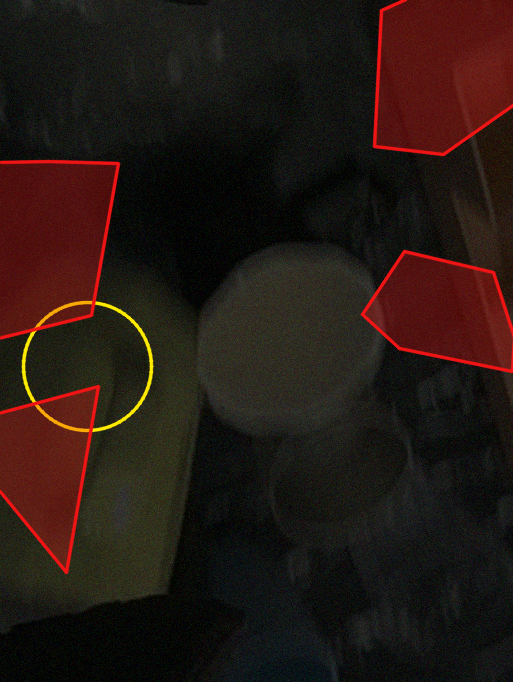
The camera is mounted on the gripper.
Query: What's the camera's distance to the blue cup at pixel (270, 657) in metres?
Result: 0.587 metres
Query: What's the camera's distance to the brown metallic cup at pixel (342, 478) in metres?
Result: 0.556 metres
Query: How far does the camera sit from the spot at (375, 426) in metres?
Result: 0.544 metres
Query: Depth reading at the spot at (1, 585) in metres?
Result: 0.270 metres
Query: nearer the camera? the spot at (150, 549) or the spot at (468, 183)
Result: The spot at (150, 549)
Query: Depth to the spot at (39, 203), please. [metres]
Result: 0.484 metres
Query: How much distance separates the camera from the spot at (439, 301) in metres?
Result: 0.577 metres
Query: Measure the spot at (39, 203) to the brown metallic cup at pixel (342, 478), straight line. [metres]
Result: 0.217 metres
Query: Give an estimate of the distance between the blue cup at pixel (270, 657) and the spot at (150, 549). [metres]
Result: 0.326 metres
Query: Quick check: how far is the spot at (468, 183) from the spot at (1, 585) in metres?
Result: 0.287 metres
